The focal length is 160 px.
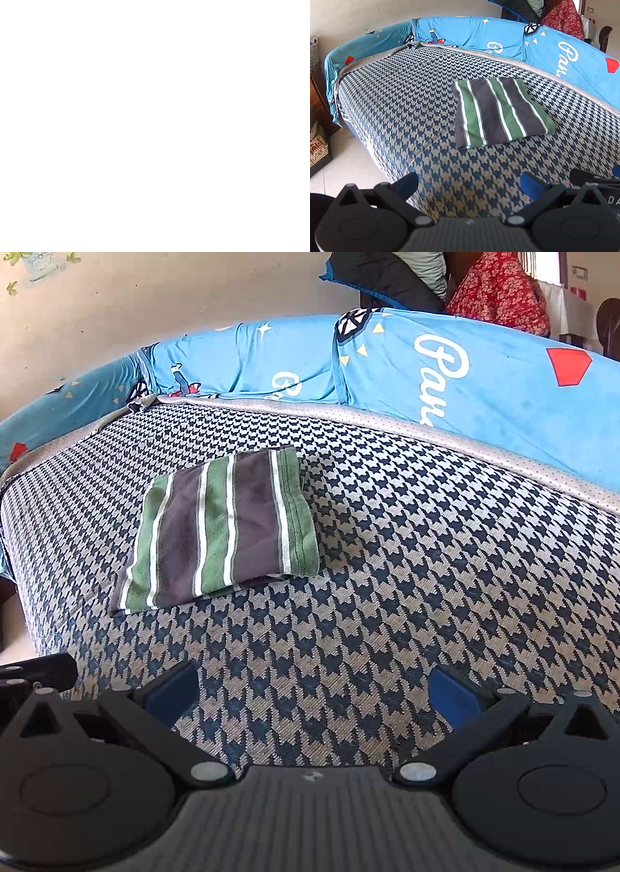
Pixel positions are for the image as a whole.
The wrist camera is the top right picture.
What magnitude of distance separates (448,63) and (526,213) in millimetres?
612

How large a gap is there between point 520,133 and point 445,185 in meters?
0.17

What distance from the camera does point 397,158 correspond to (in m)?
0.29

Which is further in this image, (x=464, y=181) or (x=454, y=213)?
(x=464, y=181)

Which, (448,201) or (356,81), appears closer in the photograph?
(448,201)

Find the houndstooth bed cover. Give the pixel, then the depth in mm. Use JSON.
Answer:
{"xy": [398, 100], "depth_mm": 421}

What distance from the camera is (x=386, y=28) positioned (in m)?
0.71

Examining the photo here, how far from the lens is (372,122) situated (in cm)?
37.0

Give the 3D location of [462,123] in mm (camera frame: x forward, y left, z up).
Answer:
(314, 6, 4)

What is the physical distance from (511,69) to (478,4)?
1.44m

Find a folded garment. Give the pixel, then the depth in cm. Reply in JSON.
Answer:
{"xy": [498, 111], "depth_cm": 32.2}

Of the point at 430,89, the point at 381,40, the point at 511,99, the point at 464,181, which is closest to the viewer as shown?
the point at 464,181

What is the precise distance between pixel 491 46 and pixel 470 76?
23.9 cm

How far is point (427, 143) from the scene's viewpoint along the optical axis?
29.8 cm

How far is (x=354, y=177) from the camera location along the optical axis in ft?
2.09

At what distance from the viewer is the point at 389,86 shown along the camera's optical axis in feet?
1.61

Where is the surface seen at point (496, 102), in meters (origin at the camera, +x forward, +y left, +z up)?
(0.328, -0.068, 0.051)

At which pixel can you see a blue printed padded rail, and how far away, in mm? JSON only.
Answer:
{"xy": [539, 42], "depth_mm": 481}

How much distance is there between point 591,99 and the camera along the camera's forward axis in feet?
1.32

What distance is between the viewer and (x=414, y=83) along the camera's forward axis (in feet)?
1.61
